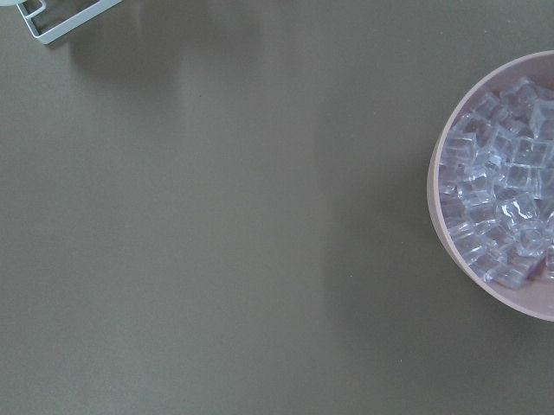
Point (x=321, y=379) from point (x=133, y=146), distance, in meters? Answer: That's roughly 0.288 m.
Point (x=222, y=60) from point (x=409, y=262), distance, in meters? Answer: That's roughly 0.267 m.
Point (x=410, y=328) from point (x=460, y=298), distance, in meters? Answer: That's roughly 0.055 m.
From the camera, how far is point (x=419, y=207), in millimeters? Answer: Depth: 383 mm.
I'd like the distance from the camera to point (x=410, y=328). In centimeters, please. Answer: Maybe 37.7 cm.
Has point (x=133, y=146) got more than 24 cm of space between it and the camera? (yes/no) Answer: Yes
